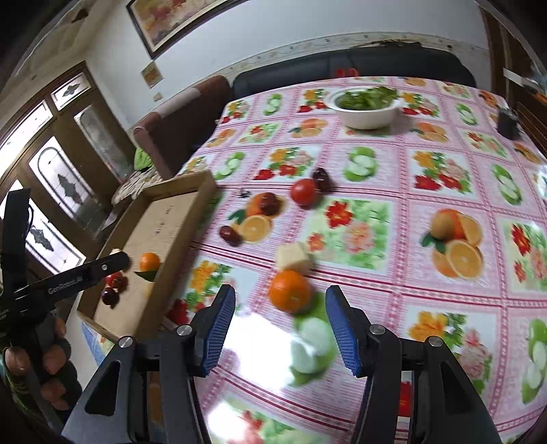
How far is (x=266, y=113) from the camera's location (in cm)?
48.1

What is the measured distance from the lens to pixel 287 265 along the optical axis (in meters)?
0.18

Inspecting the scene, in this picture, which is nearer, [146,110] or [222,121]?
[222,121]

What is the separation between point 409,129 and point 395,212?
0.709 feet

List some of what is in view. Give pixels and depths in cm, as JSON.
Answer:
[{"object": "loose orange", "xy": [290, 295], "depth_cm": 16.1}, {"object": "tomato", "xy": [303, 192], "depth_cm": 24.3}, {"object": "pale chunk", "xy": [295, 256], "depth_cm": 18.7}, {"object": "fruit-print tablecloth", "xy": [427, 184], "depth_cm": 21.4}]

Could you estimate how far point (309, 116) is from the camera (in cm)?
41.9

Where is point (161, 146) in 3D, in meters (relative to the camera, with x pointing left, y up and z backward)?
(0.777, 0.588, -1.140)

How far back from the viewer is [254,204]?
0.960 ft

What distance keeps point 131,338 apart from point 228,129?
569mm

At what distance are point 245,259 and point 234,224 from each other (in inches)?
2.56

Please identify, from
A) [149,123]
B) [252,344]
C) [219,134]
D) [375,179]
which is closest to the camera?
[252,344]

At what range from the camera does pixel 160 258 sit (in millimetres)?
277

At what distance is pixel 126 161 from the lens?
8.213 feet

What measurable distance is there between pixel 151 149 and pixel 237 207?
4.119 feet

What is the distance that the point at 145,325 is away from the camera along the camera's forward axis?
0.597 ft

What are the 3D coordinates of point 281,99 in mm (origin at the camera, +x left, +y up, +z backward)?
(-5, 358, -473)

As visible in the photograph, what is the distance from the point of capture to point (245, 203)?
11.90 inches

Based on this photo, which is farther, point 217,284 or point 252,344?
point 217,284
